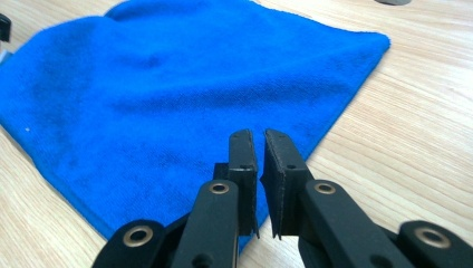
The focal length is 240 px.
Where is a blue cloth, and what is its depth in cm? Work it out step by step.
Pixel: (133, 85)
Opposite edges: (34, 161), (321, 24)
Apparent size = √((321 − 34)² + (161 − 24)²) = 318 px
True size ≈ 29.7 cm
Depth = focal length × true size ÷ apparent size = 240 × 29.7 ÷ 318 = 22.4 cm
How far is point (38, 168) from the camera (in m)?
0.17
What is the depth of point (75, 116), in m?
0.20
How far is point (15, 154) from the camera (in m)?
0.18
